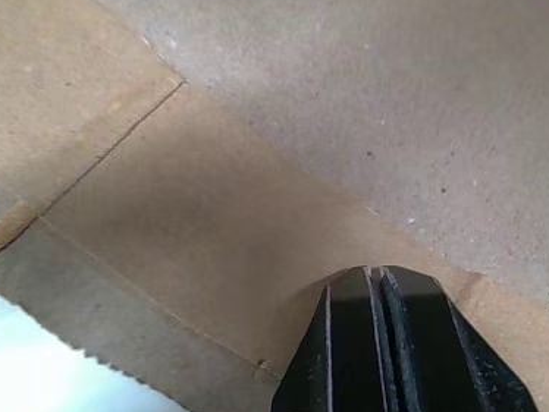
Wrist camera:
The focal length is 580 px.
From this vantage point, how far off is the brown kraft paper bag seen at [325, 112] (centimetres)? Format: JSON
=> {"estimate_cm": 12.1}
From the camera, how far is the spot at [135, 90] (centimetres)? Format: JSON
=> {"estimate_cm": 11.3}
Can you tell if the spot at [82, 220] is more than 5 cm away from the camera? Format: JSON
=> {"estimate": true}
Would the spot at [323, 232] be more than 20 cm from the camera in this shot? Format: JSON
=> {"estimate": false}
i need the depth for the spot at [473, 238]
(Unit: centimetres) Format: JSON
=> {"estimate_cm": 11.5}
In this photo, does the spot at [326, 211] lie less than 20 cm from the point the shot was taken from? Format: JSON
=> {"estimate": true}
